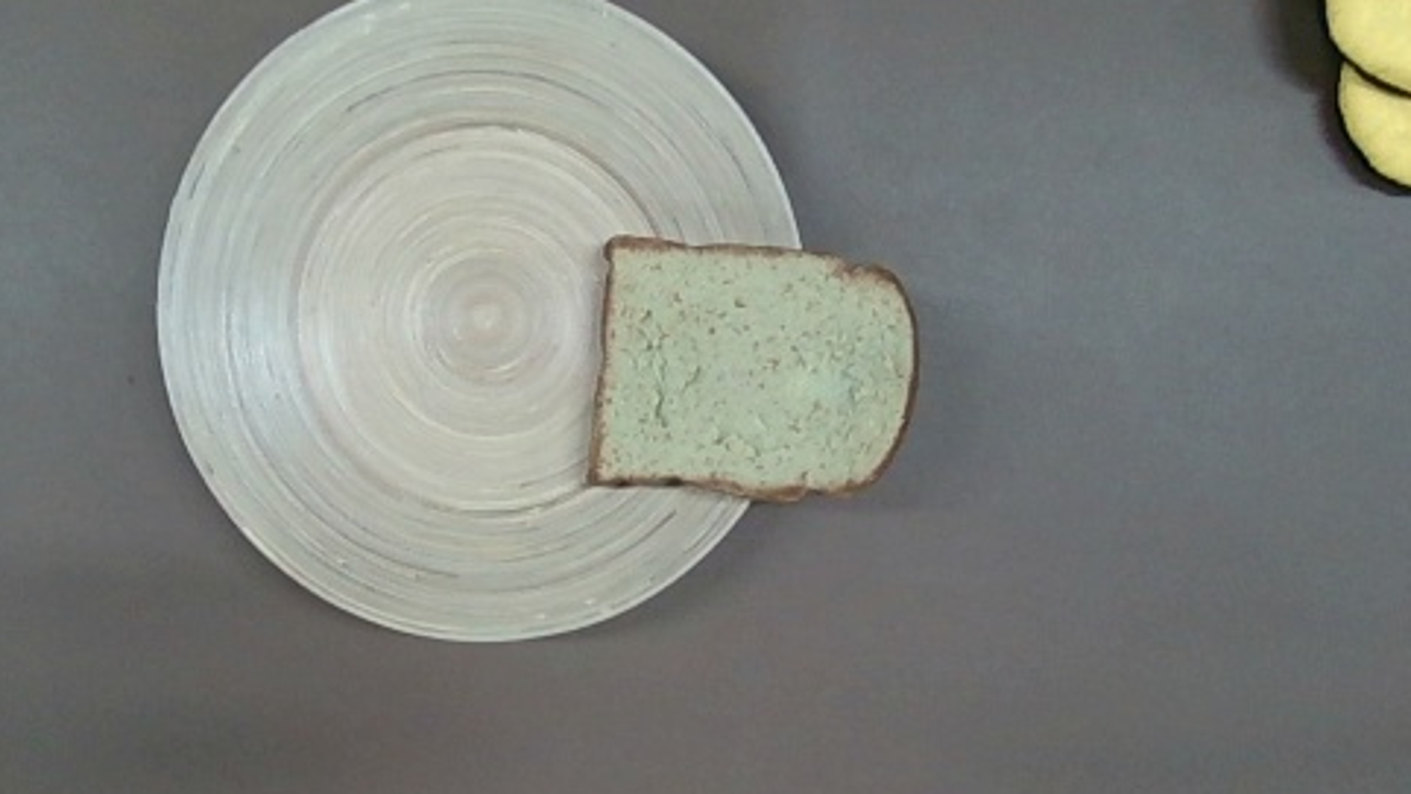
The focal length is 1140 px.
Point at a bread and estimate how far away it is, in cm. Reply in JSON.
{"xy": [753, 367], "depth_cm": 50.5}
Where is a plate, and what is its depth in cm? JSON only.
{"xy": [399, 320], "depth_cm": 55.0}
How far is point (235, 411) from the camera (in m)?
0.542
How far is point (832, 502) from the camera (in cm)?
56.3
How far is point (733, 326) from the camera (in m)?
0.506
